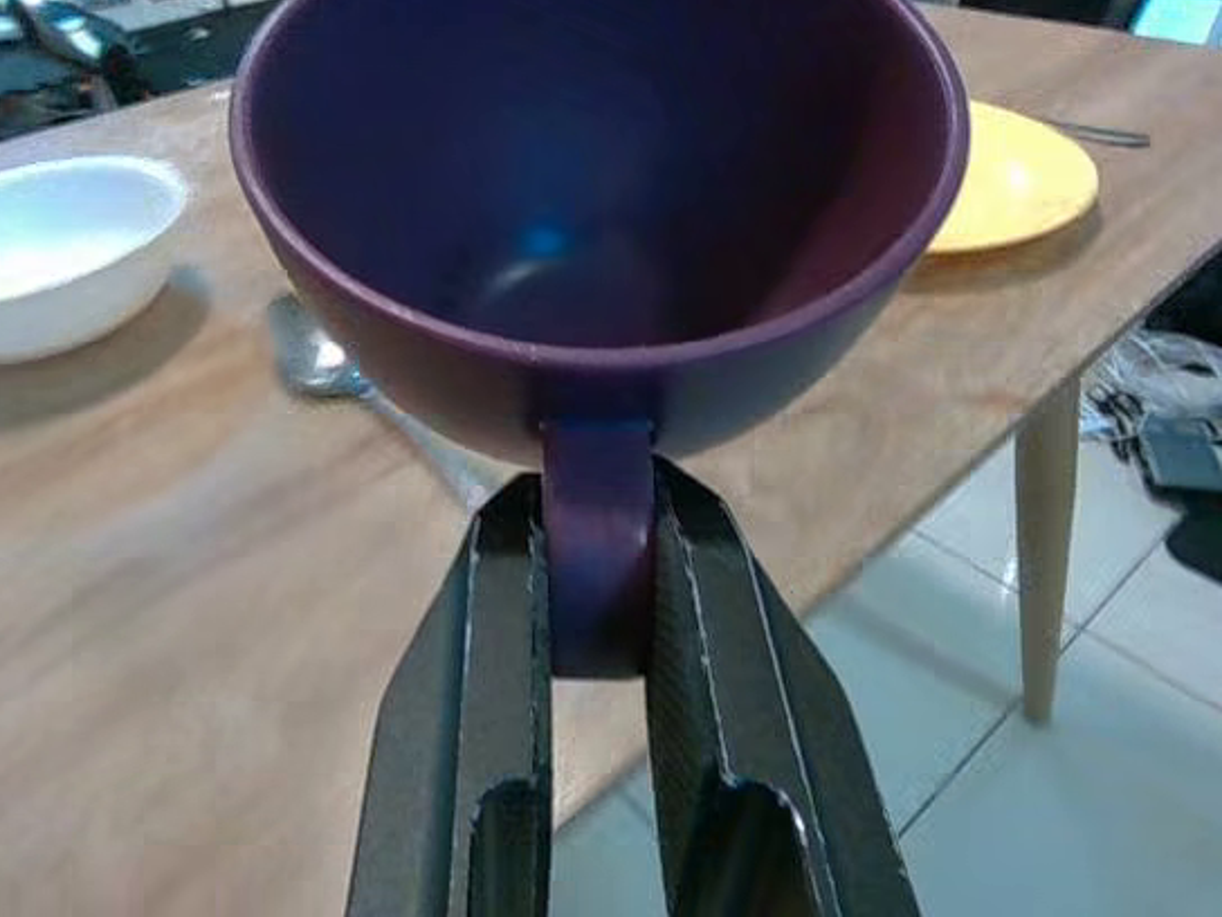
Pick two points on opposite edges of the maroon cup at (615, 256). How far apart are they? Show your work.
Real size ≈ 8.0 cm
Opposite edges: (270, 21), (805, 385)
Apparent size = √((805 − 270)² + (385 − 21)²) = 647 px
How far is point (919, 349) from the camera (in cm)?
33.9
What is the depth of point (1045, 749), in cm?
92.7
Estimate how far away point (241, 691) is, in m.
0.236
